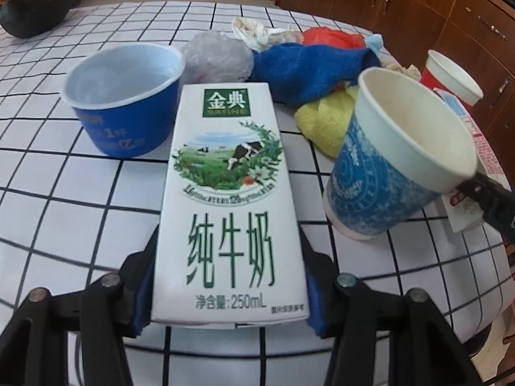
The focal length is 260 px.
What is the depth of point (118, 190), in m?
0.15
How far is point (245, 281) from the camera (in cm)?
8.0
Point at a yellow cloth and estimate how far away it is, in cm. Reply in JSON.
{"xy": [323, 125], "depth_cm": 17.2}
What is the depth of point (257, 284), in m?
0.08
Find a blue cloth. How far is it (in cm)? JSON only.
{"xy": [306, 70], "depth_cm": 17.2}
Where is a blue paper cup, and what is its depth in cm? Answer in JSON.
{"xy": [395, 154], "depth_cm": 8.9}
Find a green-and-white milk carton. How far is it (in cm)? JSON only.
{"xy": [229, 196], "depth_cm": 10.0}
